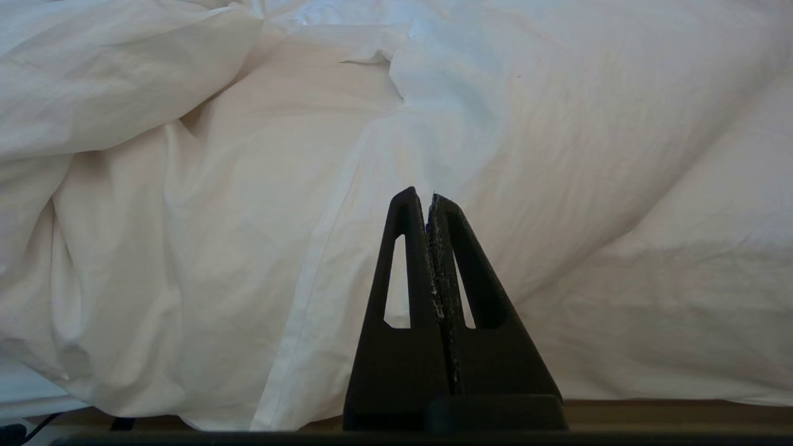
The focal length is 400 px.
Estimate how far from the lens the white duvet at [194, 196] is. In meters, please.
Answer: About 0.302 m from the camera.
